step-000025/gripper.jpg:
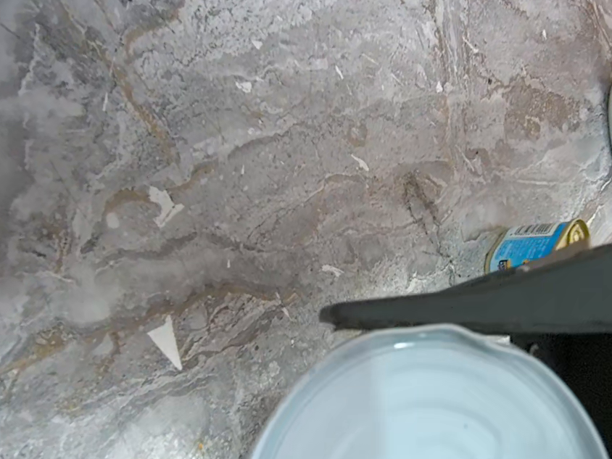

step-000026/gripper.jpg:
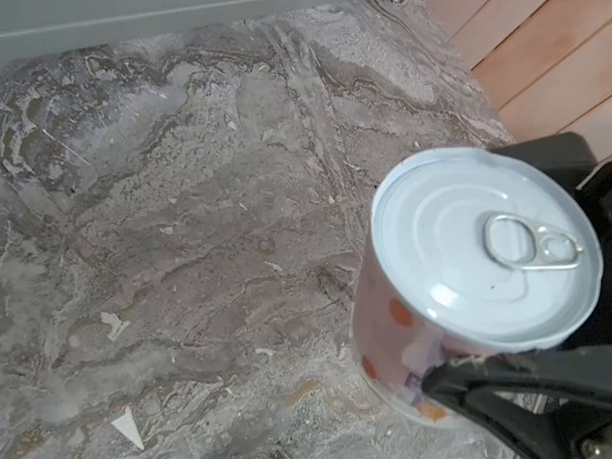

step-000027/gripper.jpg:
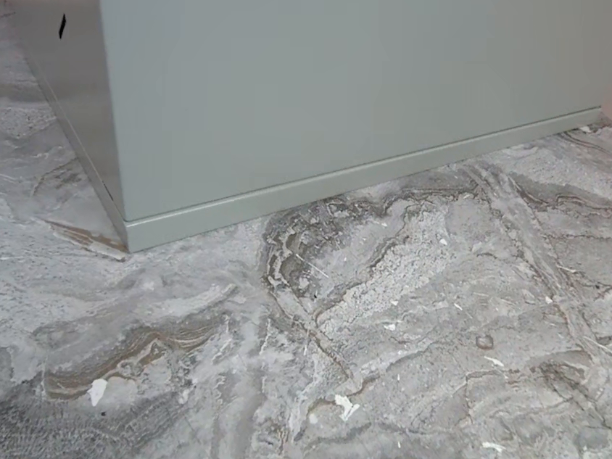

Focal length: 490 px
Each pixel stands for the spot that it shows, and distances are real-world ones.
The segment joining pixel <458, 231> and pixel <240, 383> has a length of 20 centimetres.
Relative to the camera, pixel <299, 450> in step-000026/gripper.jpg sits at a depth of 28 centimetres.
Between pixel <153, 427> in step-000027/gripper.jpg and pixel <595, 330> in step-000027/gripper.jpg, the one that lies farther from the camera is pixel <595, 330> in step-000027/gripper.jpg.
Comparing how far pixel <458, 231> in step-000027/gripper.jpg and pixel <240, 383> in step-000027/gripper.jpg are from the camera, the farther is pixel <458, 231> in step-000027/gripper.jpg.
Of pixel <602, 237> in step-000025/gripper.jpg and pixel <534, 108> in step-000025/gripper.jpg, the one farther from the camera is pixel <602, 237> in step-000025/gripper.jpg.
